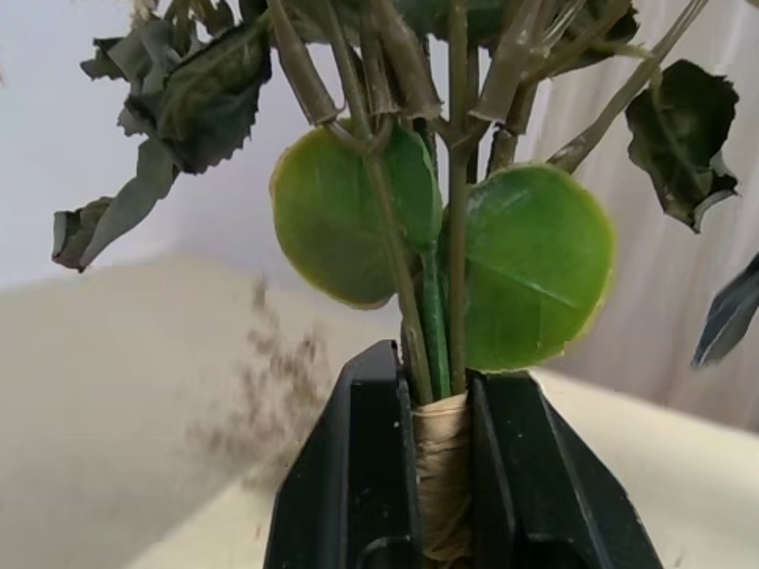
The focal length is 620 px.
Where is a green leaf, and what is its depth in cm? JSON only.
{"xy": [679, 123], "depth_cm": 9.5}
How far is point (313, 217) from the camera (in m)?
0.090
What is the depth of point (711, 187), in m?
0.097
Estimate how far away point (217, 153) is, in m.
0.101
